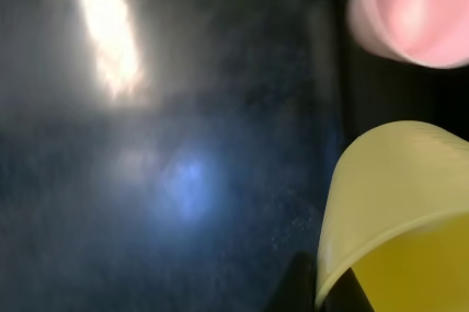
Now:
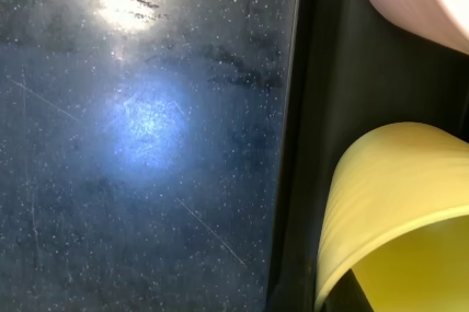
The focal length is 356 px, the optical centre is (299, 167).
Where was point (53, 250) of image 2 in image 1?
[210, 236]
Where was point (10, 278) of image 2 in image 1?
[186, 260]
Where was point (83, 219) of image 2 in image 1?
[227, 211]
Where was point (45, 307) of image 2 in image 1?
[208, 276]
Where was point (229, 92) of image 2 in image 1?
[301, 117]
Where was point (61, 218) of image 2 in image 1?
[214, 213]
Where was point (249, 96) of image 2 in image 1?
[313, 117]
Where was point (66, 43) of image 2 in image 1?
[210, 109]
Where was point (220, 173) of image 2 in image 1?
[303, 165]
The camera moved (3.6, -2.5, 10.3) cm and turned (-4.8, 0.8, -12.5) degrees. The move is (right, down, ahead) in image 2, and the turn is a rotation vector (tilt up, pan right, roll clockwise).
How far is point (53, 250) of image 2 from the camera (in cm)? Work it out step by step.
Match in image 1: (210, 236)
Lens distortion: small
Corrected for the turn = (210, 236) rotated by (4.8, -0.8, 12.5) degrees = (196, 185)
Shift in x = 196 - 53 = 143 px
Pixels from centre = 196 - 299 = -103 px
Depth = (focal length * move right - pixels from centre * move ahead) / shift = (356 * 3.6 - (-103) * 10.3) / 143 = (1281.6 - (-1060.9)) / 143 = 2342.5 / 143 = 16.4 cm
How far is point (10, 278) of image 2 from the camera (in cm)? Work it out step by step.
Match in image 1: (186, 260)
Lens distortion: small
Corrected for the turn = (186, 260) rotated by (4.8, -0.8, 12.5) degrees = (168, 203)
Shift in x = 168 - 10 = 158 px
Pixels from centre = 168 - 299 = -131 px
Depth = (focal length * move right - pixels from centre * move ahead) / shift = (356 * 3.6 - (-131) * 10.3) / 158 = (1281.6 - (-1349.3)) / 158 = 2630.9 / 158 = 16.7 cm
